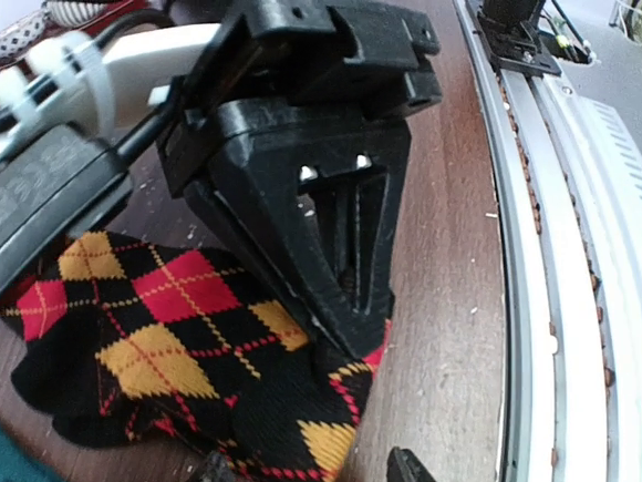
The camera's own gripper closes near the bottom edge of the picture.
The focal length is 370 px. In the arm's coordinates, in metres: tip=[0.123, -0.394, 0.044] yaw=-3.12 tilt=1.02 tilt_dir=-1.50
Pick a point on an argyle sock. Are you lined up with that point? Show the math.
Argyle sock: at (152, 338)
Going straight down, the gripper lands at: (312, 469)
Gap right in the image ~ -0.063 m
Gap up in the image ~ 0.046 m
Image right, in the arm's axes = (cos(yaw), sin(yaw)) = (cos(-3.12), sin(-3.12)) = (-1.000, -0.022)
Image up, in the arm's axes = (-sin(yaw), cos(yaw)) = (0.022, -1.000)
Move = gap right * image right + gap up * image up = -0.063 * (-1.000, -0.022) + 0.046 * (0.022, -1.000) = (0.064, -0.045) m
Target = tip + move = (0.123, -0.394) + (0.064, -0.045) = (0.187, -0.439) m
Length of the move = sqrt(0.064**2 + (-0.045)**2) = 0.078 m
Lined up (within 0.02 m)? 0.078 >= 0.02, so no
